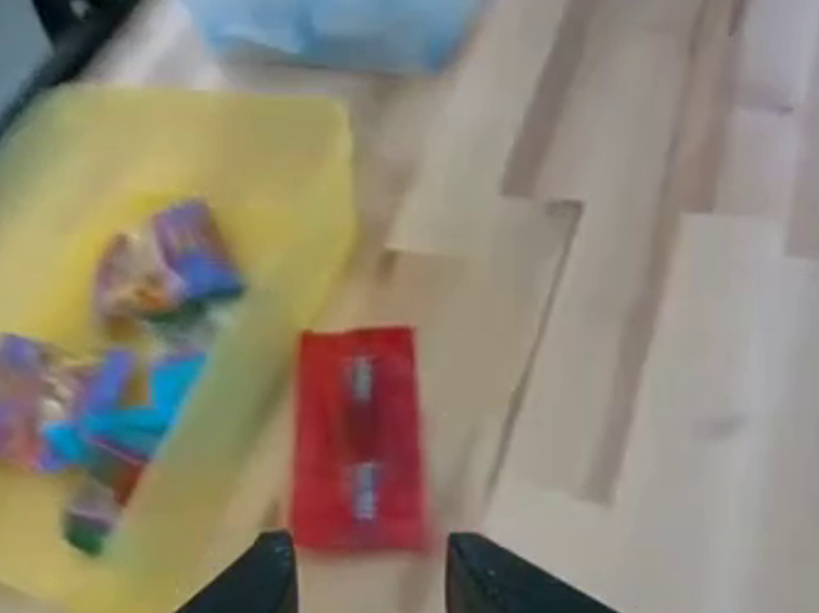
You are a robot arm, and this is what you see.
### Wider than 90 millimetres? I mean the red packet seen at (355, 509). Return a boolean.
False

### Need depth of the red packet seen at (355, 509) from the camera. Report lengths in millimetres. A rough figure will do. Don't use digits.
Three hundred seventeen millimetres

